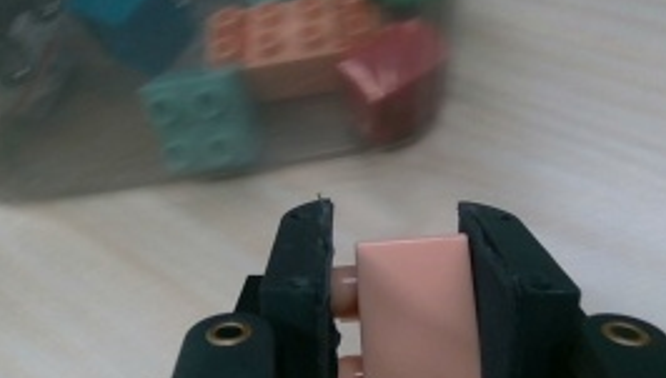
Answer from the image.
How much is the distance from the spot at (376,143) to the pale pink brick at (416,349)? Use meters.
0.120
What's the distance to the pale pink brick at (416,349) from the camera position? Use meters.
0.086
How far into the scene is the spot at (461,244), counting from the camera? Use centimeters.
9.1
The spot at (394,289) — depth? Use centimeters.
9.0
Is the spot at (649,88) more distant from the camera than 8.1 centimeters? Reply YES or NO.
YES
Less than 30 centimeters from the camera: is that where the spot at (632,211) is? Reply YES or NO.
YES
